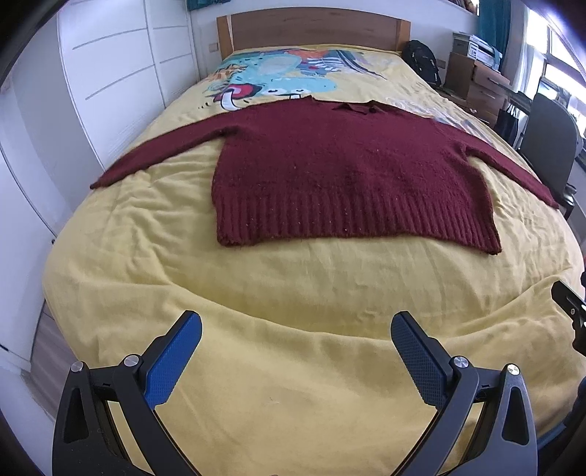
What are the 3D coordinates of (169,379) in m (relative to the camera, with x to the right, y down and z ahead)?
(-0.050, 0.054, 0.068)

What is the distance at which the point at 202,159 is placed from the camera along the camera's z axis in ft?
1.229

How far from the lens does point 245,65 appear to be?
1041 mm

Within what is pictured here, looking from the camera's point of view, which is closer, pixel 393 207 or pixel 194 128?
pixel 393 207

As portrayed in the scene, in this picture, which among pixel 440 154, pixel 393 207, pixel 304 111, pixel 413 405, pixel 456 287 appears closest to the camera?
pixel 413 405

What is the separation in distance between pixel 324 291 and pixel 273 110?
0.457m

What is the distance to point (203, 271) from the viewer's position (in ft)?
0.805

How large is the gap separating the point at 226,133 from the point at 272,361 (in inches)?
16.53

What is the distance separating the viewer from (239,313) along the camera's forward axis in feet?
0.703

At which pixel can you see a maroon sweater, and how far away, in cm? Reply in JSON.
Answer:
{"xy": [348, 175], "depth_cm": 30.9}

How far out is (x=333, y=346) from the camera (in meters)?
0.193

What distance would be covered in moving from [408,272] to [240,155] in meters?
0.309

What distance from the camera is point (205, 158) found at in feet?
1.226

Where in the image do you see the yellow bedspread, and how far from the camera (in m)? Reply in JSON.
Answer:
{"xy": [293, 293], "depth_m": 0.230}

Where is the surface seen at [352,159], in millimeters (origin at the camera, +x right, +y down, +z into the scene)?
(93, -136, 329)

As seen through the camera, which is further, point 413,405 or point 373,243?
point 373,243

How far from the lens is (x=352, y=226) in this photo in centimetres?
26.6

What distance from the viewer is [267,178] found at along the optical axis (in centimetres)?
31.4

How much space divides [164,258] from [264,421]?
22.4cm
